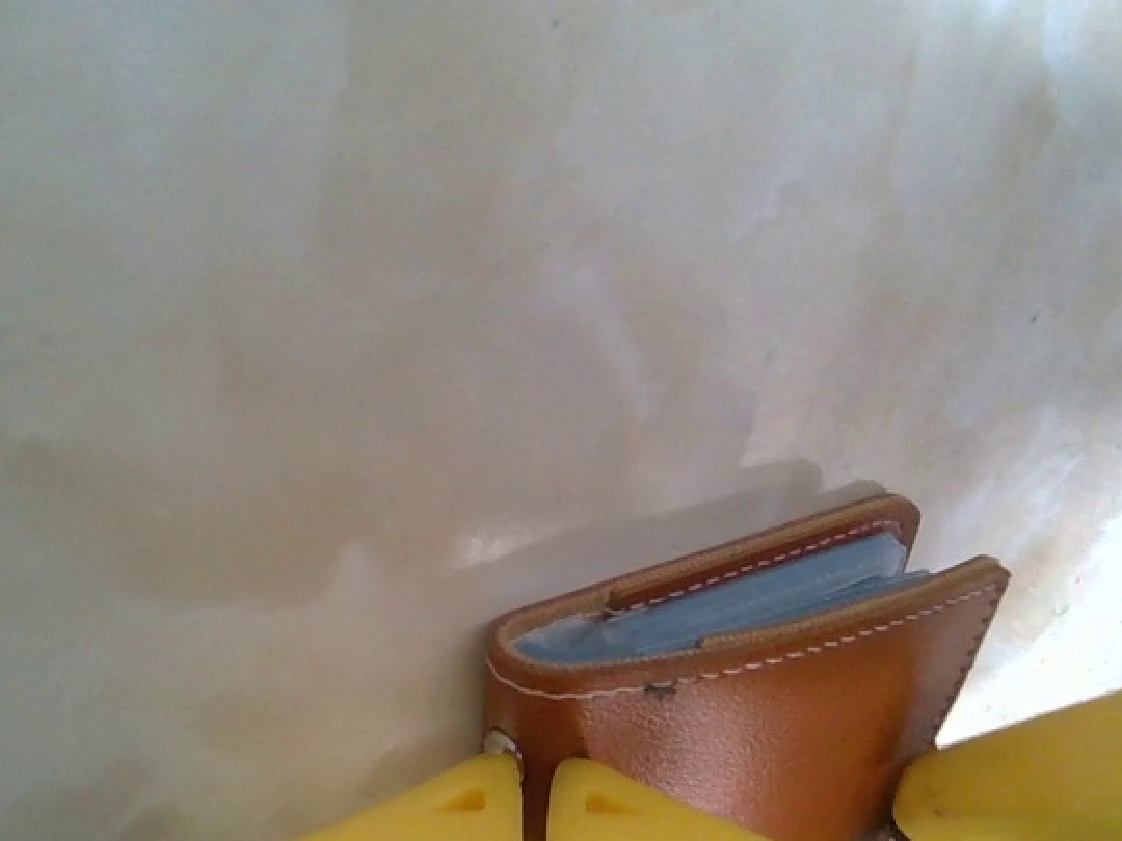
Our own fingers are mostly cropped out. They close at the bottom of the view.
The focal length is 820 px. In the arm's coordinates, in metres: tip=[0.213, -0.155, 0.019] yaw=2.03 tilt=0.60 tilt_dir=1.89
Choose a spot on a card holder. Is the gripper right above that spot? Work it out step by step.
Card holder: pixel (751, 704)
Spot straight below the gripper: (491, 746)
Gap right in the image ≈ 0.025 m
Gap up in the image ≈ 0.008 m
Image right, in the arm's axes = (cos(yaw), sin(yaw)) = (cos(2.03), sin(2.03)) = (-0.443, 0.896)
Image up, in the arm's axes = (-sin(yaw), cos(yaw)) = (-0.896, -0.443)
Move = gap right * image right + gap up * image up = 0.025 * (-0.443, 0.896) + 0.008 * (-0.896, -0.443) = (-0.018, 0.019) m
Target = tip + move = (0.213, -0.155) + (-0.018, 0.019) = (0.195, -0.136) m
Length of the move = sqrt((-0.018)^2 + 0.019^2) = 0.026 m
Lined up (within 0.02 m)? 0.026 >= 0.02, so no
